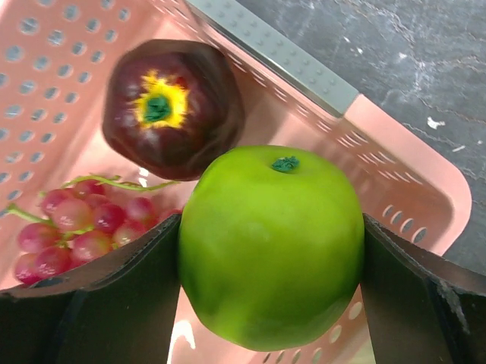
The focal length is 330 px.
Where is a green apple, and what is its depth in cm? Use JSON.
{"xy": [270, 242], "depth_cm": 10.1}
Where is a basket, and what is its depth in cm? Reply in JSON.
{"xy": [47, 45], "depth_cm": 15.5}
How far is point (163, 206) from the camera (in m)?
0.210
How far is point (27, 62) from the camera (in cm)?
15.2
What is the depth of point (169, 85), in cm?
13.4
